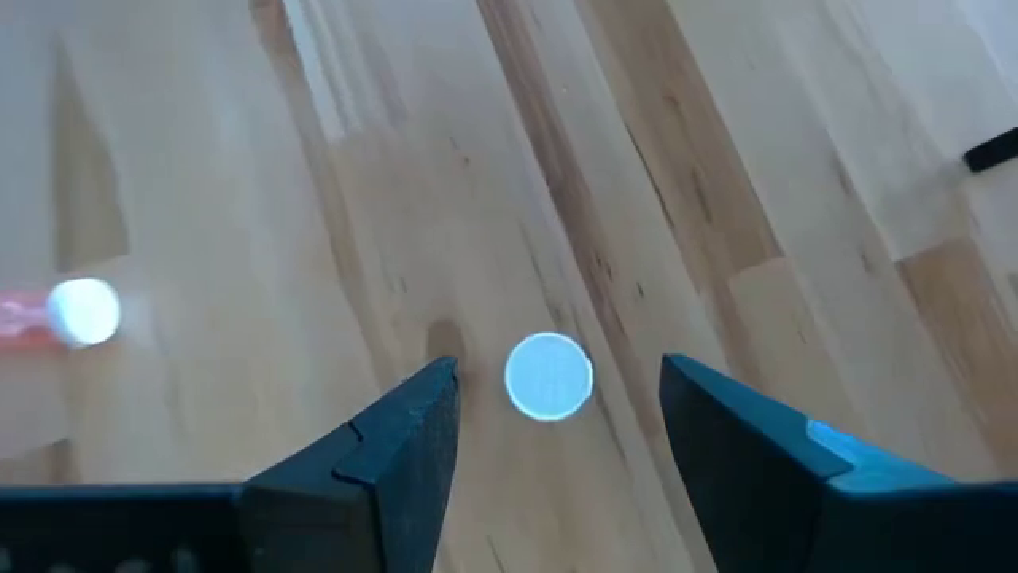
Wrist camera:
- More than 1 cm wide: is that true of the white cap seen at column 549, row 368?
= yes
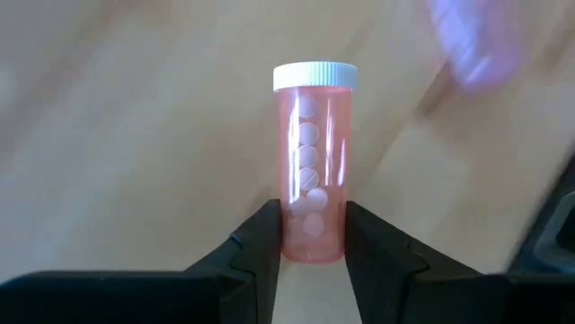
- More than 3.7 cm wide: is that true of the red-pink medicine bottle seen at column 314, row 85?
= no
